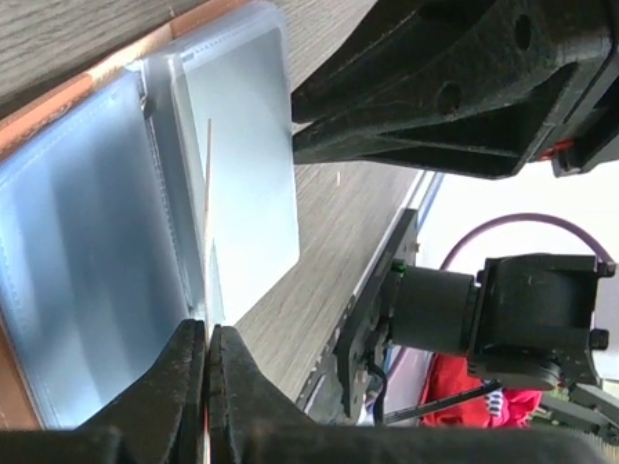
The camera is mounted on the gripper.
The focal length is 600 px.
closer one (the spot at (x=478, y=29), the open card holder @ (x=58, y=243)): open card holder @ (x=58, y=243)
distant one of the spot at (x=507, y=156), the spot at (x=29, y=196): spot at (x=507, y=156)
depth at the spot at (x=234, y=108) (centimetres): 18
the spot at (x=547, y=294)/the spot at (x=224, y=142) farther from lens: spot at (x=547, y=294)
